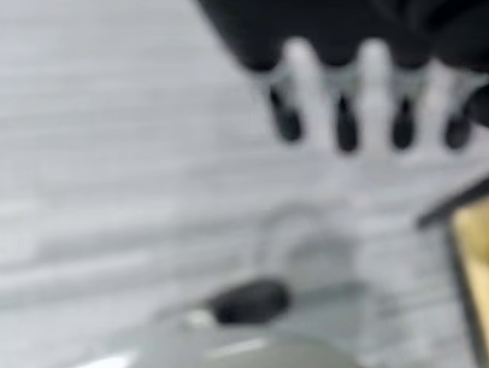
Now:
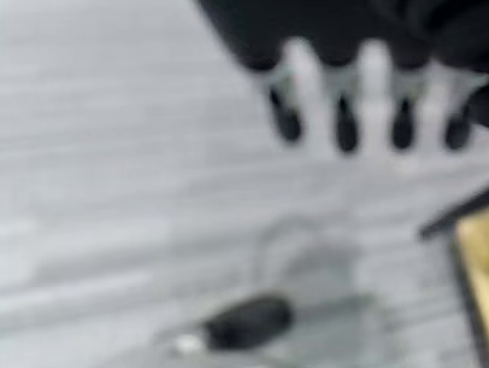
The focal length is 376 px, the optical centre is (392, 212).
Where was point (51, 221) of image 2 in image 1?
[53, 200]
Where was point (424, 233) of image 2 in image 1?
[422, 223]
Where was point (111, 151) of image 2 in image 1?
[113, 132]
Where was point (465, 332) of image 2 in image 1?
[459, 319]
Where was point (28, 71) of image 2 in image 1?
[31, 50]
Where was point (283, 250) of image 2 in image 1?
[283, 235]
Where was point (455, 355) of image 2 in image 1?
[449, 341]
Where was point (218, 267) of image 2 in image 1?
[219, 250]
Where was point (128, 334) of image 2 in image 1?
[129, 313]
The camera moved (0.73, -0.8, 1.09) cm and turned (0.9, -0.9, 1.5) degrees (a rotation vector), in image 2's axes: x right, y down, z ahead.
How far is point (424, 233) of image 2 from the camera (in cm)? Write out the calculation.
Match in image 1: (422, 223)
Lens distortion: small
Without the rotation = (422, 223) rotated by (-0.9, 0.9, -1.5) degrees = (428, 228)
Shift in y = 228 - 233 = -5 px, too small to triangulate
Depth ~ 65.8 cm
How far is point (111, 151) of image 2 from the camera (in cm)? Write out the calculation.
Match in image 1: (113, 132)
Lens distortion: small
Without the rotation = (113, 132) rotated by (-0.9, 0.9, -1.5) degrees = (121, 146)
Shift in x = 121 - 111 = 10 px
Pixels from centre = 121 - 392 = -271 px
Depth = (focal length * move right - pixels from centre * move ahead) / shift = (376 * 0.73 - (-271) * 1.09) / 10 = (274.48 - (-295.39)) / 10 = 569.87 / 10 = 57.0 cm
